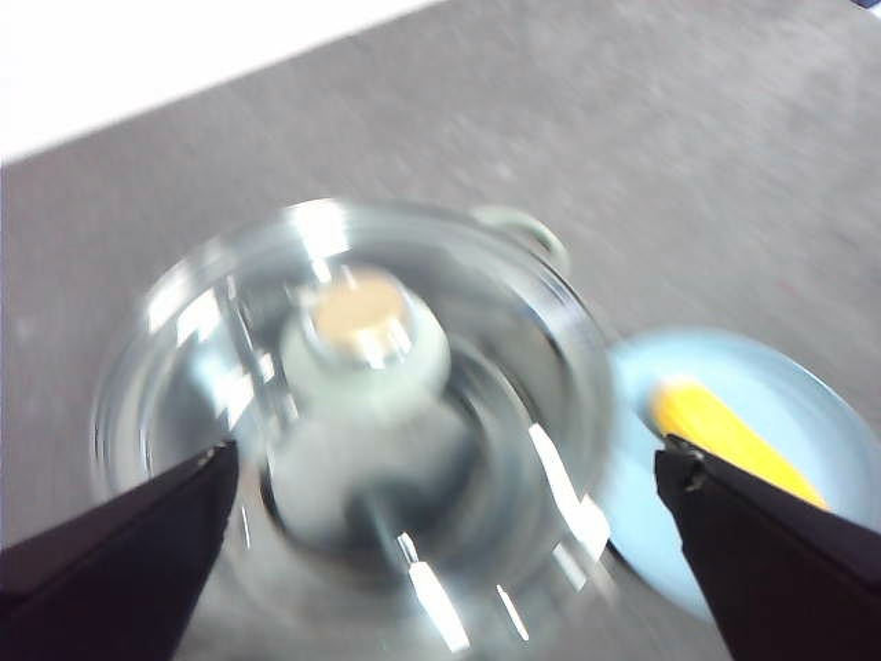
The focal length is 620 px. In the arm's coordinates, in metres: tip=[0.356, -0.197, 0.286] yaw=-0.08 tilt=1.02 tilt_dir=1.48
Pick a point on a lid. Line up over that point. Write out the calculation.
Lid: at (351, 415)
Going straight down, the gripper lands at: (450, 628)
Gap right in the image ≈ -0.043 m
Gap up in the image ≈ 0.081 m
Image right, in the arm's axes = (cos(yaw), sin(yaw)) = (cos(-0.08), sin(-0.08)) = (0.997, -0.080)
Image up, in the arm's axes = (-sin(yaw), cos(yaw)) = (0.080, 0.997)
Move = gap right * image right + gap up * image up = -0.043 * (0.997, -0.080) + 0.081 * (0.080, 0.997) = (-0.036, 0.084) m
New position = tip + move = (0.356, -0.197) + (-0.036, 0.084) = (0.320, -0.113) m
Distance to move = sqrt((-0.036)^2 + 0.084^2) = 0.091 m
Lined up to begin with (within 0.02 m)? 0.091 >= 0.02, so no
